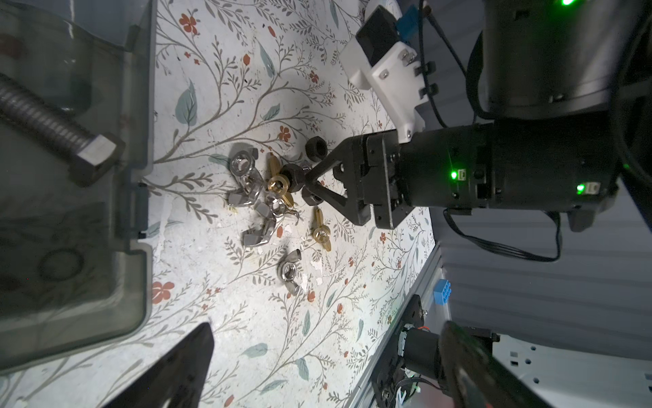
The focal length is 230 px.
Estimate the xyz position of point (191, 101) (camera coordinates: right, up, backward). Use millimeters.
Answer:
(-101, 71, -171)

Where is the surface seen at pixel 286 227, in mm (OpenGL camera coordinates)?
(-40, -22, -233)

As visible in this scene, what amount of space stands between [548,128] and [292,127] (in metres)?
0.203

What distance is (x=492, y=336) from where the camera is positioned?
0.316 m

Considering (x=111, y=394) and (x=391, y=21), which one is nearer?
(x=111, y=394)

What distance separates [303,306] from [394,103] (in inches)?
7.93

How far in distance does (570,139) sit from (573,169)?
0.015m

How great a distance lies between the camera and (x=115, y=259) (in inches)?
5.25

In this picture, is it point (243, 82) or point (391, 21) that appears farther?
point (243, 82)

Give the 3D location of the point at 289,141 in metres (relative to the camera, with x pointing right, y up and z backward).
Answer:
(-0.039, 0.062, -0.243)

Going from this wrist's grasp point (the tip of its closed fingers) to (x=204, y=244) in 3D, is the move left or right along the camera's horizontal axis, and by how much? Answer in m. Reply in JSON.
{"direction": "left", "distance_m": 0.091}

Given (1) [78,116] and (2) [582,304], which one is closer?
(1) [78,116]

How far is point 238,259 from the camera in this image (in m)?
0.192

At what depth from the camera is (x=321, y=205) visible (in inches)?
10.83

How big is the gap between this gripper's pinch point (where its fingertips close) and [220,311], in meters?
0.121

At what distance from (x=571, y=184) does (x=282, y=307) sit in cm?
22.7

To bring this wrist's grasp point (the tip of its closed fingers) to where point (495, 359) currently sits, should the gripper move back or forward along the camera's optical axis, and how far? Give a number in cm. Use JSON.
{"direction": "back", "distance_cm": 2.2}

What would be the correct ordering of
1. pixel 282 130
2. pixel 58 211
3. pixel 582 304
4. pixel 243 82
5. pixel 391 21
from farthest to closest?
1. pixel 582 304
2. pixel 282 130
3. pixel 243 82
4. pixel 391 21
5. pixel 58 211

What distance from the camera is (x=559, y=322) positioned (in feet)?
1.708

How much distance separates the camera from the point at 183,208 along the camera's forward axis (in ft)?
0.536

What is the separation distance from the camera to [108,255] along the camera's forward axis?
0.131 meters

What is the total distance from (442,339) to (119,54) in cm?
22.5

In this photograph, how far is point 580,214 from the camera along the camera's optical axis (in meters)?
0.133

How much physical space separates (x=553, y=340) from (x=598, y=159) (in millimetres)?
664

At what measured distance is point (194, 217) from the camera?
168 millimetres

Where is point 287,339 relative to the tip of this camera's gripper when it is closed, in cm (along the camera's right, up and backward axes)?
(-3.7, -7.4, -13.2)

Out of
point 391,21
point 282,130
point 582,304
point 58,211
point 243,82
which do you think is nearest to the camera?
point 58,211
